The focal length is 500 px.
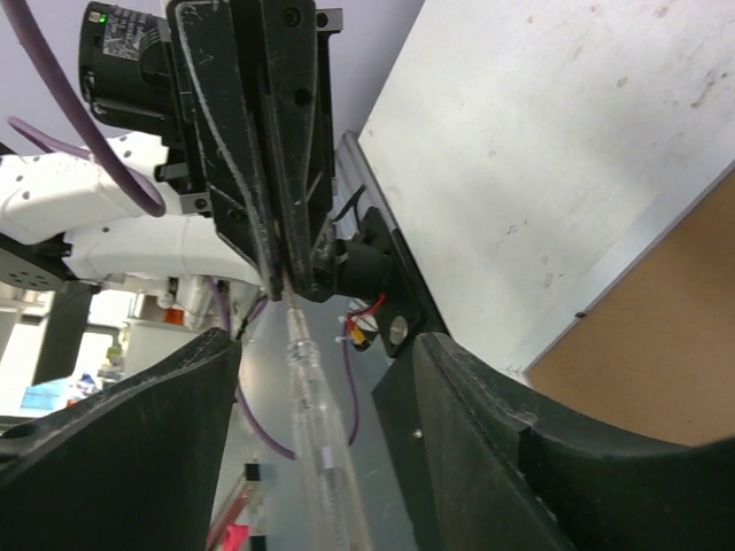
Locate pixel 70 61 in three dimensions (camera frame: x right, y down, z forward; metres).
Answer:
(-0.374, -0.270, 0.599)

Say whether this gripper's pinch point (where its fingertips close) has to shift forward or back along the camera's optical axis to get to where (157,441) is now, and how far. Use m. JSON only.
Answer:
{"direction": "back", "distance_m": 0.071}

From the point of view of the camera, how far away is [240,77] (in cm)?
19.6

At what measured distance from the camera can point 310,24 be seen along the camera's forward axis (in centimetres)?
19.1

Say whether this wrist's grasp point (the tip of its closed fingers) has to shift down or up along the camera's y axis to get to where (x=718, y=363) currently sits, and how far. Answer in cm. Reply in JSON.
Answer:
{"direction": "down", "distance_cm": 2.5}

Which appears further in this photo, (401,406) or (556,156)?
(401,406)

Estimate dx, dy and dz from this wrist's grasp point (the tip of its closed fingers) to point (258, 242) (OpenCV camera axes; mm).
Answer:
(-28, -30, 37)

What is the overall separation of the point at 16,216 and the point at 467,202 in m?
0.389

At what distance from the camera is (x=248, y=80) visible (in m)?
0.199

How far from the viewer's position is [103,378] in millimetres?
2700

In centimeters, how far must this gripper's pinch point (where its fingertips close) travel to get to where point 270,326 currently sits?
80.3

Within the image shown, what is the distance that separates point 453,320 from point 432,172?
0.171 meters

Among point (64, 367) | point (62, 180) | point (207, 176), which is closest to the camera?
point (207, 176)

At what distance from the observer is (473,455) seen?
0.088 m

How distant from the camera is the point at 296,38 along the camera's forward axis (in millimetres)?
188

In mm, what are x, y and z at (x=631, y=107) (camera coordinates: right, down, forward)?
(174, -112, 340)

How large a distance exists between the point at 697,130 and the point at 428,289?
0.270 m

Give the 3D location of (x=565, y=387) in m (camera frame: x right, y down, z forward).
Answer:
(0.125, 0.071, 0.324)

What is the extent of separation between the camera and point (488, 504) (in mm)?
80

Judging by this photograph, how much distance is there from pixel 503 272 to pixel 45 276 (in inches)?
16.35

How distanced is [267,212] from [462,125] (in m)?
0.368

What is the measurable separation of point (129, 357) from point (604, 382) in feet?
9.616

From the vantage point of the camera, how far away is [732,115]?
11.17 inches

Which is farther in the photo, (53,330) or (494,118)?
(53,330)

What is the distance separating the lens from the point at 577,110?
0.380 m

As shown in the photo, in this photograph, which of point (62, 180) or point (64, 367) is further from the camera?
point (64, 367)

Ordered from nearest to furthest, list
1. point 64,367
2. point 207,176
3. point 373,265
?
point 207,176 < point 373,265 < point 64,367
